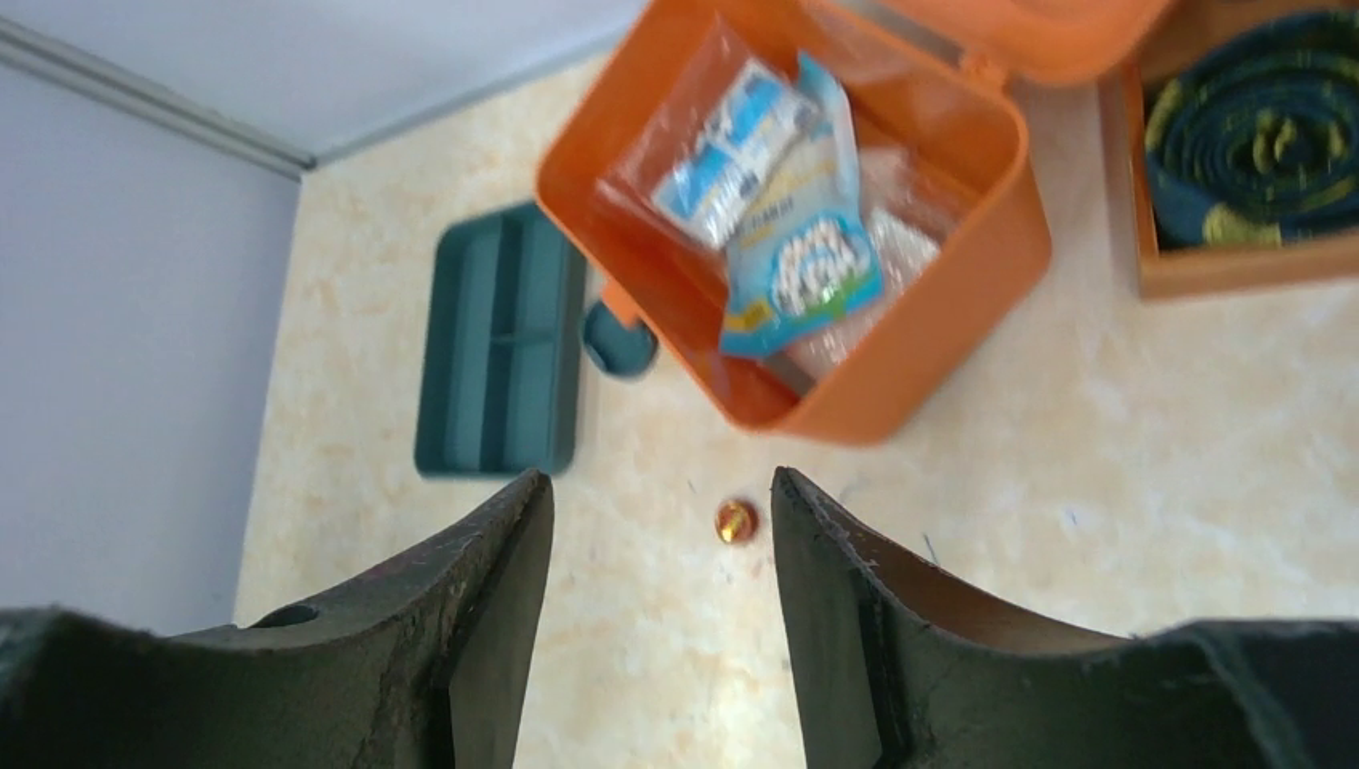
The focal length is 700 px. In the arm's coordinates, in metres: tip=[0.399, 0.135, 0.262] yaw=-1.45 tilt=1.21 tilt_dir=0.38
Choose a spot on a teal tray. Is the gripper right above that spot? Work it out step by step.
Teal tray: at (502, 343)
Going straight down, the gripper lands at: (945, 537)
Gap right in the image ≈ -0.315 m
Gap up in the image ≈ 0.156 m
Image right, in the arm's axes = (cos(yaw), sin(yaw)) = (cos(-1.45), sin(-1.45)) = (0.121, -0.993)
Image up, in the arm's axes = (-sin(yaw), cos(yaw)) = (0.993, 0.121)
Move = gap right × image right + gap up × image up = -0.315 × (0.121, -0.993) + 0.156 × (0.993, 0.121) = (0.117, 0.332) m
Target = tip + move = (0.399, 0.135) + (0.117, 0.332) = (0.516, 0.467) m
Distance to move = √(0.117² + 0.332²) = 0.352 m
Lined up (within 0.02 m)? 0.352 ≥ 0.02, so no
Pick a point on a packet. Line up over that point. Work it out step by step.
Packet: at (762, 116)
Going straight down, the gripper lands at: (945, 537)
Gap right in the image ≈ -0.063 m
Gap up in the image ≈ 0.233 m
Image right, in the arm's axes = (cos(yaw), sin(yaw)) = (cos(-1.45), sin(-1.45)) = (0.121, -0.993)
Image up, in the arm's axes = (-sin(yaw), cos(yaw)) = (0.993, 0.121)
Move = gap right × image right + gap up × image up = -0.063 × (0.121, -0.993) + 0.233 × (0.993, 0.121) = (0.224, 0.091) m
Target = tip + move = (0.399, 0.135) + (0.224, 0.091) = (0.623, 0.226) m
Distance to move = √(0.224² + 0.091²) = 0.242 m
Lined up to begin with (within 0.02 m)? 0.242 ≥ 0.02, so no
